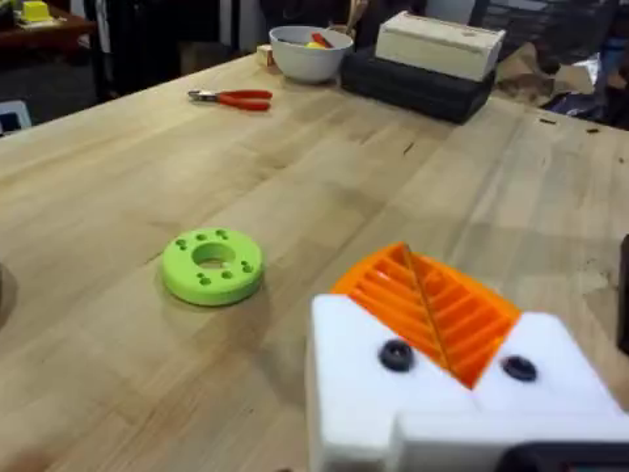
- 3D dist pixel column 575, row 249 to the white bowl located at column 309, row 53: 52.7 cm
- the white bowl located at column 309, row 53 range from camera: 82.1 cm
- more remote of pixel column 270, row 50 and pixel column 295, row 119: pixel column 270, row 50
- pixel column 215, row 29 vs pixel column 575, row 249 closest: pixel column 575, row 249
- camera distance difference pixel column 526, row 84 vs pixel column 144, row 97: 36.9 cm
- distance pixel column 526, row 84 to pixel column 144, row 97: 84.1 cm
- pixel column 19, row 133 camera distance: 60.3 cm
